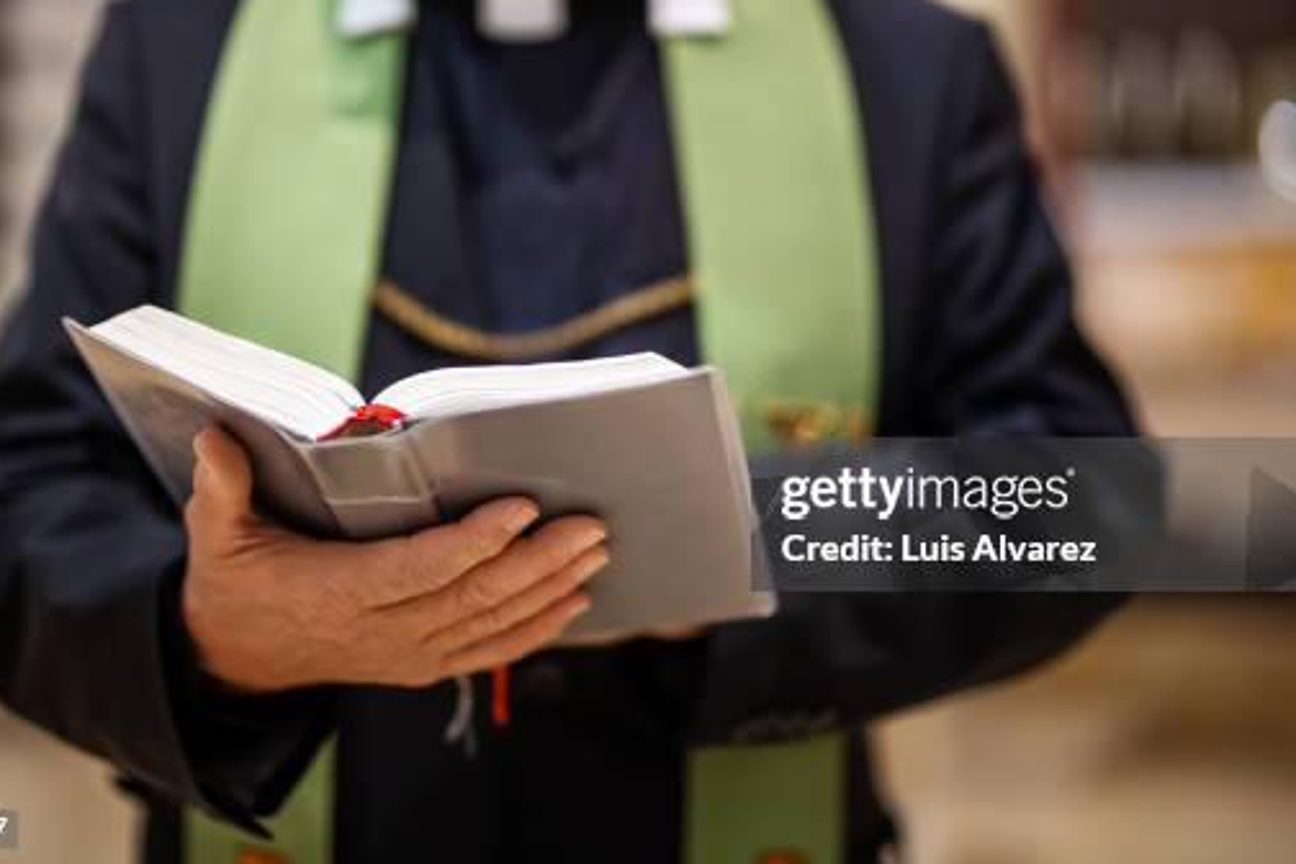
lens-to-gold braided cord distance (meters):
1.44
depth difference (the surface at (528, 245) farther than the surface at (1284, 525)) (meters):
0.20
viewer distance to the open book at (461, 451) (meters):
1.16
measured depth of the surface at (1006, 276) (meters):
1.51
